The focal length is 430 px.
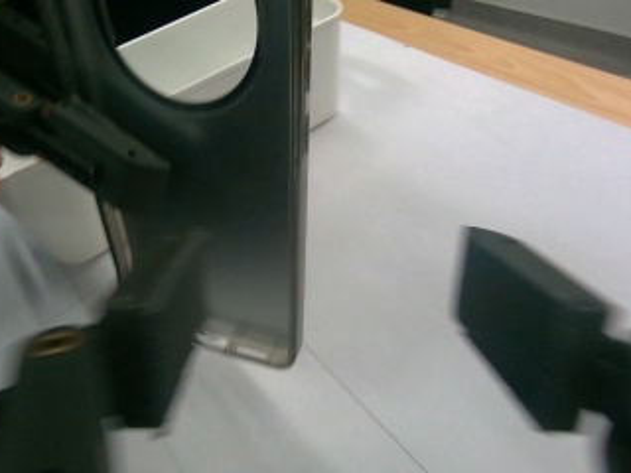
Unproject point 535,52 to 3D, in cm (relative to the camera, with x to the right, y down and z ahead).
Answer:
(23.1, -19.4, 46.1)

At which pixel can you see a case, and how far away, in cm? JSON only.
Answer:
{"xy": [324, 60], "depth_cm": 33.2}

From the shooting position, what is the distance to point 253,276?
6.32 inches

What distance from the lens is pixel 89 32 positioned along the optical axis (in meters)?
0.13

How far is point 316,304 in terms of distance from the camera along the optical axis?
0.888ft

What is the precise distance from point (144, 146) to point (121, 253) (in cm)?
5.4

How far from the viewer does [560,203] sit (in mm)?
302

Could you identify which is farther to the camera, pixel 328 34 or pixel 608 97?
pixel 608 97

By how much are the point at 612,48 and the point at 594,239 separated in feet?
5.09

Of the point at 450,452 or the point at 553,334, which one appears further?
the point at 450,452

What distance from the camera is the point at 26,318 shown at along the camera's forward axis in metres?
0.28

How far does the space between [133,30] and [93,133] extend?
0.43 metres

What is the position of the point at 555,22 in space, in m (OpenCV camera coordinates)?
(0.839, -0.752, 1.540)

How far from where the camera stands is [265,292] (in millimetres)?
163

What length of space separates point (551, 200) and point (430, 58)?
0.680 feet

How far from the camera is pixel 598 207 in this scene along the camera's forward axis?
0.973 feet

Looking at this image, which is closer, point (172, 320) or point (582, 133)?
point (172, 320)

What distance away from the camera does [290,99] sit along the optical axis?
11.7cm
